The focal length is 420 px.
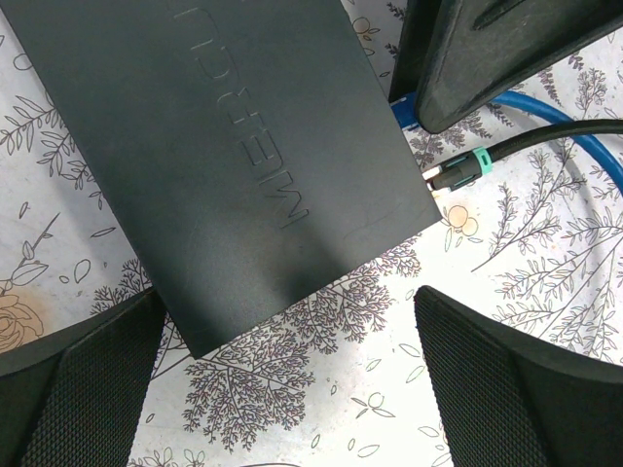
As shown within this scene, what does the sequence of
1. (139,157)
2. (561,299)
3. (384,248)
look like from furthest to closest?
(561,299) → (384,248) → (139,157)

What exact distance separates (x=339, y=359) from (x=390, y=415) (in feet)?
0.112

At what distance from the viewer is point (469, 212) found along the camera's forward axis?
7.40 inches

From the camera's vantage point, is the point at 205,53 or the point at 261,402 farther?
the point at 261,402

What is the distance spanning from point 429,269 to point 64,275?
0.143m

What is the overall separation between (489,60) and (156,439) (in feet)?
0.573

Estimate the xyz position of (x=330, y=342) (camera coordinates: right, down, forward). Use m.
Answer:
(0.007, 0.044, 0.169)

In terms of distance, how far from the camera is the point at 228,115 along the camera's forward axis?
134 mm

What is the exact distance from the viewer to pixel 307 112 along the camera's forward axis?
0.463 feet

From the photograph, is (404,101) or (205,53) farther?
(404,101)

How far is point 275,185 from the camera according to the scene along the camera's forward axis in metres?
0.138

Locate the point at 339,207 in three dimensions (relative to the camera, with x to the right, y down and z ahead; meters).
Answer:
(0.009, -0.009, 0.143)

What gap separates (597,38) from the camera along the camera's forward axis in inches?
4.98

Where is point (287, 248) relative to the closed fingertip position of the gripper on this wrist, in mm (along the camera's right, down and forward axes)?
(-1, -15, -11)

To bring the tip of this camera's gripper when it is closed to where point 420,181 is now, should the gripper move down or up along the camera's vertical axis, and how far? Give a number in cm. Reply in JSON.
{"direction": "up", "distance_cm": 3.9}

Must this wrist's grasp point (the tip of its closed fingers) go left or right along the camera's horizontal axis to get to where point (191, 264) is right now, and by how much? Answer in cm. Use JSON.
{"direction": "left", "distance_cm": 3.0}

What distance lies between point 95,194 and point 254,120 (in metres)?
0.063

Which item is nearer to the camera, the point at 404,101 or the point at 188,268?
the point at 188,268

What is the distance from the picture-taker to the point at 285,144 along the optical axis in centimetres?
13.9

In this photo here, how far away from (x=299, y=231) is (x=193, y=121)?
0.160 feet

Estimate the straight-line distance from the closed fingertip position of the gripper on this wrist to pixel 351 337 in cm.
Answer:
3.9

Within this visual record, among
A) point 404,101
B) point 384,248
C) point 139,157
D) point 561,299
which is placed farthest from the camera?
point 561,299

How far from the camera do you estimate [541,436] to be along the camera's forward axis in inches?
2.95

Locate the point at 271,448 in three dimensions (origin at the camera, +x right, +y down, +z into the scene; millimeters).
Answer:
(-16, 84, 161)

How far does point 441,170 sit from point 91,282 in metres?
0.136

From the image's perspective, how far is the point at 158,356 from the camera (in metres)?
0.150

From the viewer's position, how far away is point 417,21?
6.31 inches
